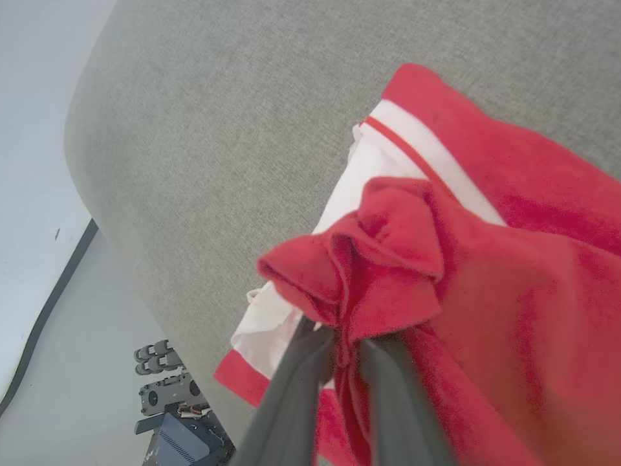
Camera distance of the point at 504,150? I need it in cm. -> Maybe 11.8 centimeters.
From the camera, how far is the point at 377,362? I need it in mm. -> 72 millimeters or so.
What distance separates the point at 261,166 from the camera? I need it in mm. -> It's 214 millimeters away.
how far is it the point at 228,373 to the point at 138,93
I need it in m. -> About 0.271 meters.
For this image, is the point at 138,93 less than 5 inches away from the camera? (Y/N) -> N
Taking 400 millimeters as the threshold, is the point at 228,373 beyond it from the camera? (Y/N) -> N
